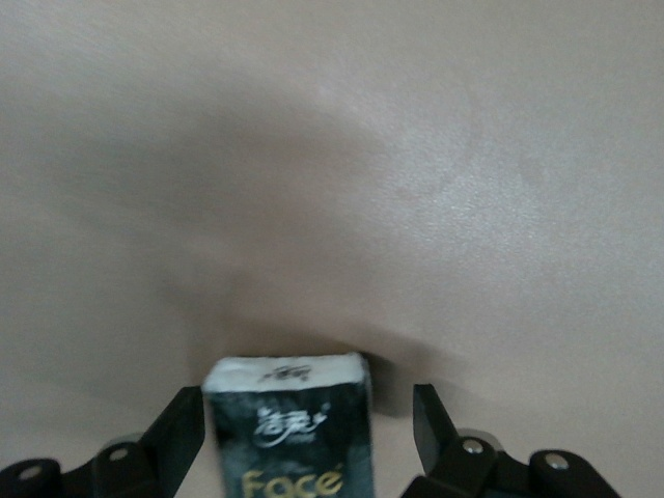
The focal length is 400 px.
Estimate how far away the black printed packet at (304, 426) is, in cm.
12.7
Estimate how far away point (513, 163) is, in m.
0.14
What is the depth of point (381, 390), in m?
0.15
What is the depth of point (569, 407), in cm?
15.5
